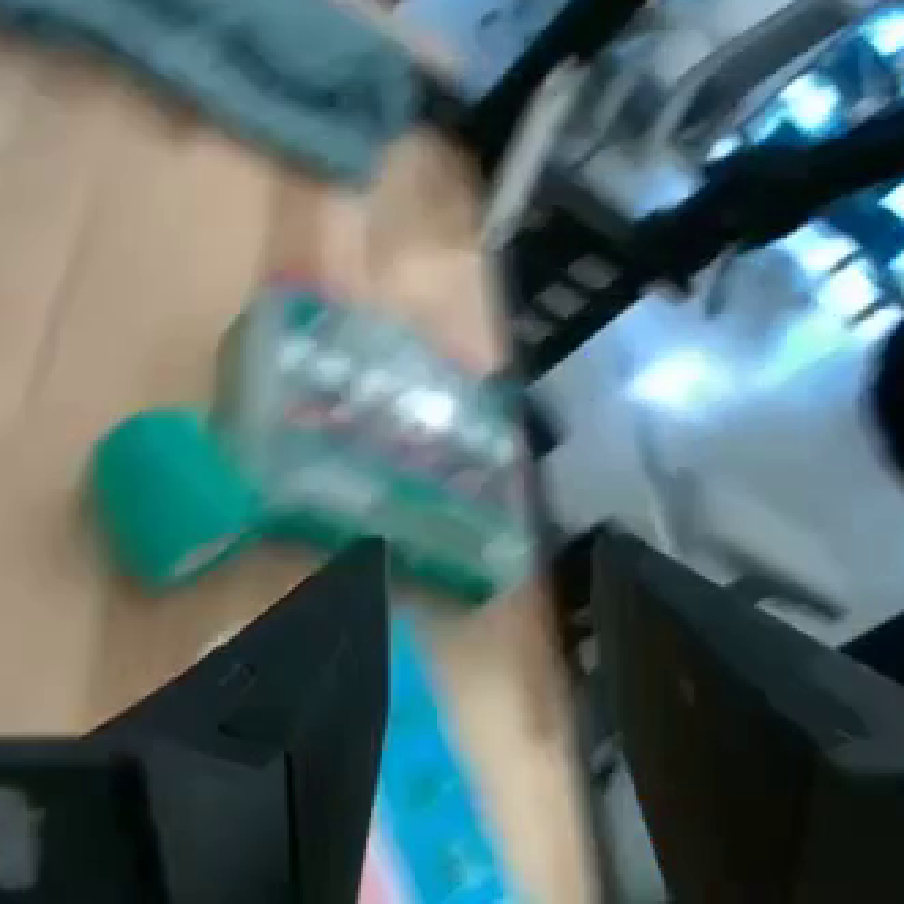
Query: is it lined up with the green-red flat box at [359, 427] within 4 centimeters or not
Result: No.
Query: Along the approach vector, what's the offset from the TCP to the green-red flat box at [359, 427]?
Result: 0.260 meters.
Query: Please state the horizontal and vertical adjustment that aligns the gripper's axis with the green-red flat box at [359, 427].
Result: Left: 0.038 meters / down: 0.076 meters.
